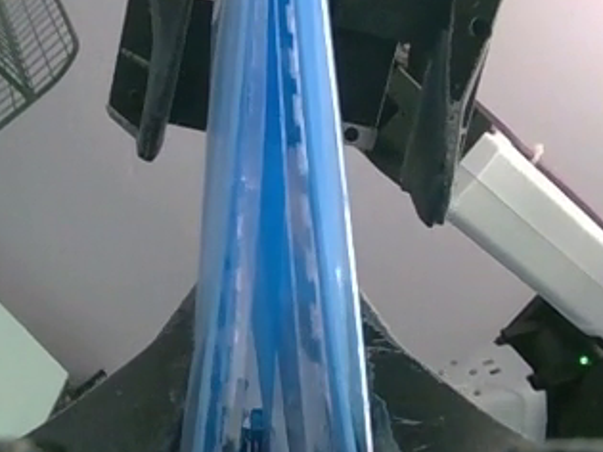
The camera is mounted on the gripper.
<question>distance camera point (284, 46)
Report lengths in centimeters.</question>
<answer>It's roughly 8.5 centimeters from the lens.</answer>
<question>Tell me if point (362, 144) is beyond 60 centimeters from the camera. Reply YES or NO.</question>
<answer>NO</answer>
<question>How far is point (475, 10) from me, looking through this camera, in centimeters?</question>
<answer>Roughly 29.3 centimeters.</answer>
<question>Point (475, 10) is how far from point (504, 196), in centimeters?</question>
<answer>Estimated: 18.4 centimeters.</answer>
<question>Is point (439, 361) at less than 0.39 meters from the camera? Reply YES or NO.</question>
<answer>NO</answer>
